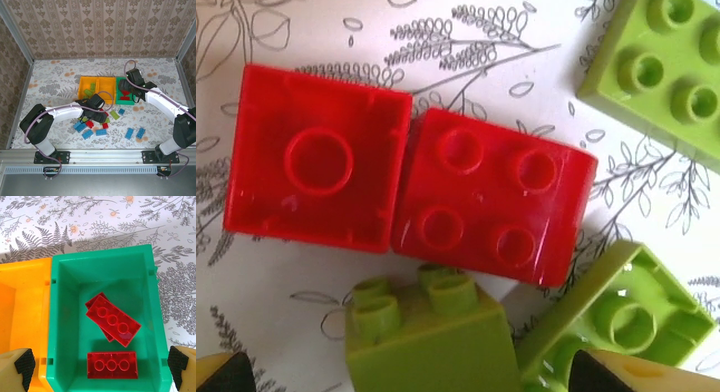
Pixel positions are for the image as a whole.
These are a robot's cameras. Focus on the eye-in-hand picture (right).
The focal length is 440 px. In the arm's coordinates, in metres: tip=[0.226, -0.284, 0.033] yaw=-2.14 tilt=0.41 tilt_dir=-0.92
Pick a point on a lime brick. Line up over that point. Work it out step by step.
Lime brick: pixel (427, 363)
Going straight down, the gripper lands at: (410, 372)
Gap right in the picture: about 0.002 m
Gap up in the picture: about 0.006 m
Picture right, in the arm's axes = (cos(yaw), sin(yaw)) = (cos(-2.14), sin(-2.14)) = (-0.539, -0.842)
Picture up, in the arm's axes = (-sin(yaw), cos(yaw)) = (0.842, -0.539)
Move = gap right * picture right + gap up * picture up = 0.002 * (-0.539, -0.842) + 0.006 * (0.842, -0.539) = (0.004, -0.005) m
Target = tip + move = (0.226, -0.284) + (0.004, -0.005) = (0.230, -0.289) m
Distance to move = sqrt(0.004^2 + (-0.005)^2) = 0.006 m
Lined up before moving (within 0.02 m)? 0.006 < 0.02, so yes
